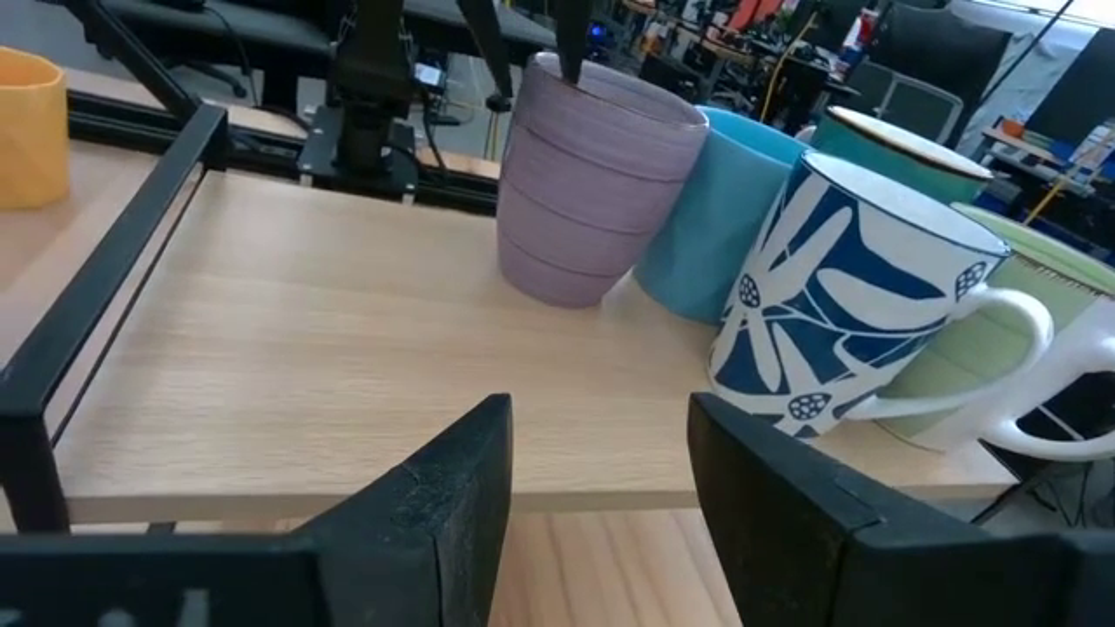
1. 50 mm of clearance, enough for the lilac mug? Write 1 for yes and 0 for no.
0
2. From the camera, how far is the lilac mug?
241 mm
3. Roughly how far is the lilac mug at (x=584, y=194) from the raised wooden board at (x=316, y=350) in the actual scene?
125 mm
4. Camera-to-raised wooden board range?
211 mm
